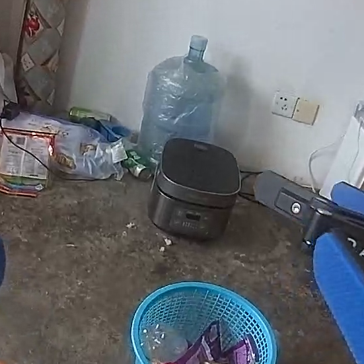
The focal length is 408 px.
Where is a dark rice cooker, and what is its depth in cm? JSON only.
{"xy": [195, 198], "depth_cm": 103.7}
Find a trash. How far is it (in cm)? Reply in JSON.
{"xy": [208, 363], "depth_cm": 59.2}
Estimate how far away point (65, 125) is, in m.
1.369
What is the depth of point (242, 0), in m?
1.348
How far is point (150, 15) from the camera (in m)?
1.441
